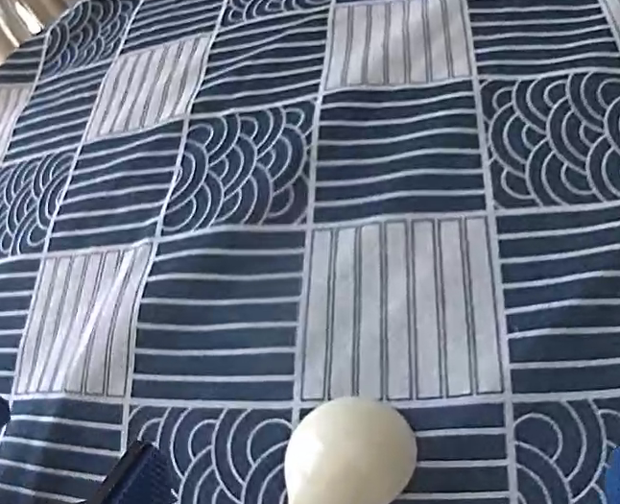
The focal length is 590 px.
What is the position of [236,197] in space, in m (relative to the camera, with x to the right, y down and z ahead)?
(-0.033, -0.024, 0.260)

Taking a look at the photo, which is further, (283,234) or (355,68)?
(355,68)

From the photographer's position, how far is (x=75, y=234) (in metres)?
0.287

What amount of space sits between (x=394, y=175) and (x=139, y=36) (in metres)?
0.223

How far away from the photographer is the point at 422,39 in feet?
0.919

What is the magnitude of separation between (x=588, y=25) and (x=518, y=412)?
0.645 ft

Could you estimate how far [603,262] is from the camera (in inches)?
7.66

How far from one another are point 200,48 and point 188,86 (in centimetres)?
3.3

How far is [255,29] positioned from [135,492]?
28.5cm

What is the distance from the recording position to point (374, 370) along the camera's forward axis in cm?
20.5

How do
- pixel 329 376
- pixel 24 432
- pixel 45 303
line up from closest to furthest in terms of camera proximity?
pixel 329 376 → pixel 24 432 → pixel 45 303

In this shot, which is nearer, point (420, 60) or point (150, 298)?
point (150, 298)

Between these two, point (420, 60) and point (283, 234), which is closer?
point (283, 234)

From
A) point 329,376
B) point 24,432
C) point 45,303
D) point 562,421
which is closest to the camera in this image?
point 562,421

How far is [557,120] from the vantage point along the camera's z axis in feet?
0.766

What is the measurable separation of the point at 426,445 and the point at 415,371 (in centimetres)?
2.7

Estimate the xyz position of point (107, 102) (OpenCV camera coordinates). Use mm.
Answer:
(-123, -91, 337)

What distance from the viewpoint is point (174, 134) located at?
29.8 centimetres

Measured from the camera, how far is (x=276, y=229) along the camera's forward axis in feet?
0.813

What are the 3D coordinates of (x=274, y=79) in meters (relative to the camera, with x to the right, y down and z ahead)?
(-0.019, -0.090, 0.299)

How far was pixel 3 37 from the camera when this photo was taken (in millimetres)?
879

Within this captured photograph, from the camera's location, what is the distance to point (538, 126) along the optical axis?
23.6cm

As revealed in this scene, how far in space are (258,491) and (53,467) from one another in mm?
98
